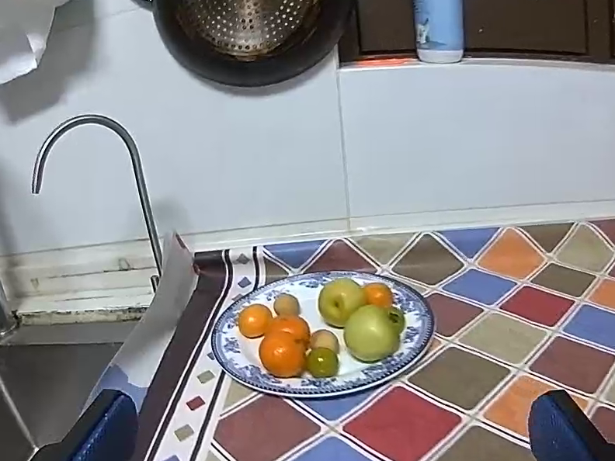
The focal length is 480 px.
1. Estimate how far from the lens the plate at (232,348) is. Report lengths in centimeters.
45.1 centimetres
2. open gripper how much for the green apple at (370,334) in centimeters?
4.5 centimetres
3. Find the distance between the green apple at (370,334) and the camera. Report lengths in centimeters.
40.7 centimetres
